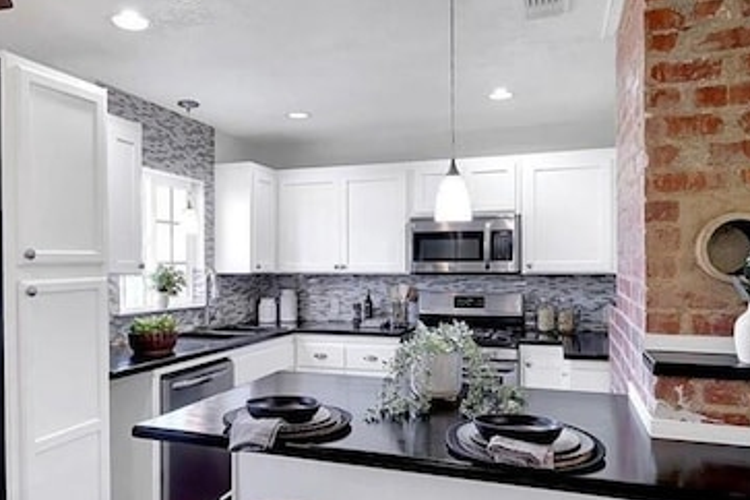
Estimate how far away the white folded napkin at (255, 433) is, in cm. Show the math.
Edge pixels: (228, 427), (282, 426)
Physical span ≈ 14.4 cm
Span in pixels = √((282 - 228)² + (427 - 426)²) = 54 px
Focal length ≈ 580 px
Distance = focal length × physical span / span in pixels = 580 × 14.4 / 54 = 154.7 cm
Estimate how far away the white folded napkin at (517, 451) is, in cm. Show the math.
Edge pixels: (487, 447), (553, 459)
Physical span ≈ 15.9 cm
Span in pixels = √((553 - 487)² + (459 - 447)²) = 67 px
Distance = focal length × physical span / span in pixels = 580 × 15.9 / 67 = 137.6 cm
